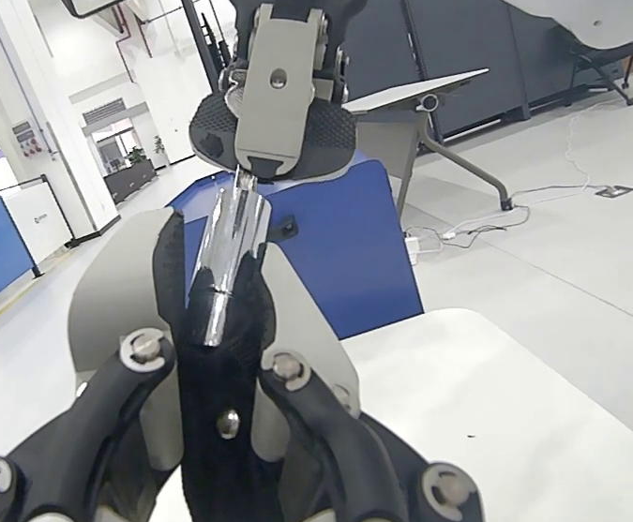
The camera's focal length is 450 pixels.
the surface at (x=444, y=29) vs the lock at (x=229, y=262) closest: The lock at (x=229, y=262).
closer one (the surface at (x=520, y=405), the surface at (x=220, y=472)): The surface at (x=220, y=472).
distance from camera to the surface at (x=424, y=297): 2.0 m.
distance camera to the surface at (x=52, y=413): 1.8 m.
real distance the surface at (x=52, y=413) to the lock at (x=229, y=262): 2.2 m.
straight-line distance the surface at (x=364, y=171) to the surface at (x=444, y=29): 4.0 m.
